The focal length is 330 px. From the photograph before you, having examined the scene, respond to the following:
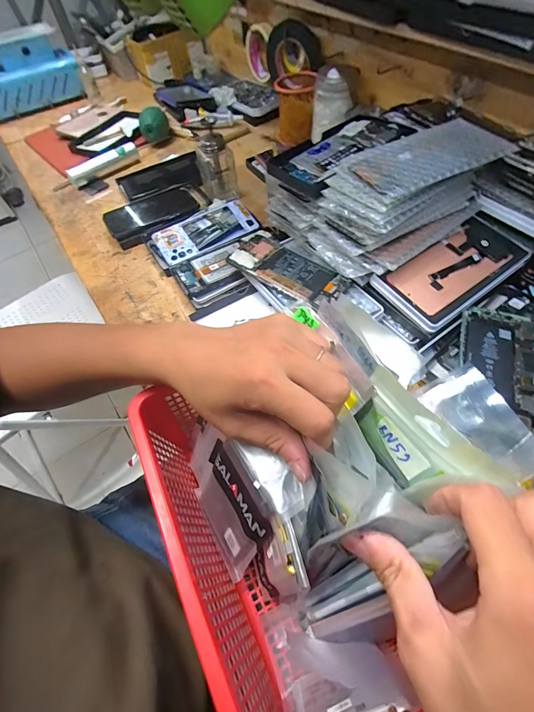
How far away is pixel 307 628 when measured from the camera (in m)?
0.224

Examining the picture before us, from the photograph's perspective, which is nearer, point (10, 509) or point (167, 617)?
point (10, 509)

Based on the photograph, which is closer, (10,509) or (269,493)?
(269,493)

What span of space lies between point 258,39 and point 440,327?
27.07 inches

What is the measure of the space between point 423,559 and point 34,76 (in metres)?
1.005

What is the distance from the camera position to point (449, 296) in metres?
0.386

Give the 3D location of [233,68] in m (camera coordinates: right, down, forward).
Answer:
(-0.084, -0.707, 0.819)

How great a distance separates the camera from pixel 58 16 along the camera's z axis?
3.099 feet

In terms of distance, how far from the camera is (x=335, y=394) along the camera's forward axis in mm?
215

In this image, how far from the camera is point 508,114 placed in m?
0.426

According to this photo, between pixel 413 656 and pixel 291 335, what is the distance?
17.6cm

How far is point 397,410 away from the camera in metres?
0.219

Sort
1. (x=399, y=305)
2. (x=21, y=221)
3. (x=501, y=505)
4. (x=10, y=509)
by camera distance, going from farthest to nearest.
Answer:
(x=21, y=221) > (x=399, y=305) > (x=10, y=509) > (x=501, y=505)

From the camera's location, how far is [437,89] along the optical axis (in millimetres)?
479

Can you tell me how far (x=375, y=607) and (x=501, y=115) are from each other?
0.566 meters

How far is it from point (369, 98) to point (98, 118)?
1.929 feet

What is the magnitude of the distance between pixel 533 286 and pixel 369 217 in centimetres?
22.7

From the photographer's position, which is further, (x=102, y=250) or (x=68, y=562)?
(x=102, y=250)

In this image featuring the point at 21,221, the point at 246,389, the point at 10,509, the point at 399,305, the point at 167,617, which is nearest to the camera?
the point at 246,389

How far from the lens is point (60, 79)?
705mm

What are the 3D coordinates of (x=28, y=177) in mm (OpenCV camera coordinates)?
(-467, -348, 645)

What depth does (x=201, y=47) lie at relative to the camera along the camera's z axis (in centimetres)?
81.9

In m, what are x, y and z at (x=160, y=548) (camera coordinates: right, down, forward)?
(-0.136, 0.245, 0.420)
